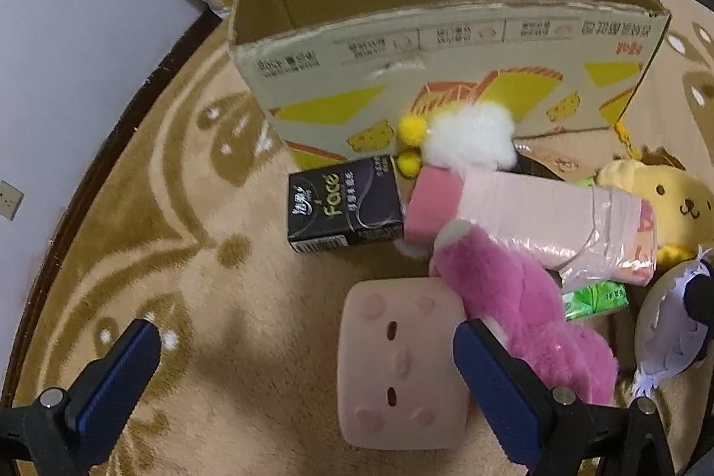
Is the black tissue pack near (345, 205) to the right of the magenta plush near (520, 311) or to the left of it, in the image?

left

I'm curious, is the black tissue pack near (345, 205) narrower than 31 millimetres?

No

In terms of distance from the camera, is the black tissue pack near (345, 205) closer or farther than the open cardboard box near (430, 41)?

farther

To reach the black tissue pack near (345, 205), which vertical direction in the picture must the pink square cushion near (398, 363) travel?

up

When the black tissue pack near (345, 205) is the comparison point, does the pink square cushion near (398, 363) sit closer to the camera or farther from it?

closer

The pink square cushion near (398, 363) stays put; if you carried the green packet near (593, 298) there, would you move it right or left across the image?

left

What vertical direction in the picture is the white pompom near (471, 132) from the black tissue pack near (345, 205), up or down?

up

Seen from the wrist camera, is moving the green packet near (593, 298) toward the open cardboard box near (430, 41) a move to the right or to the left?

left

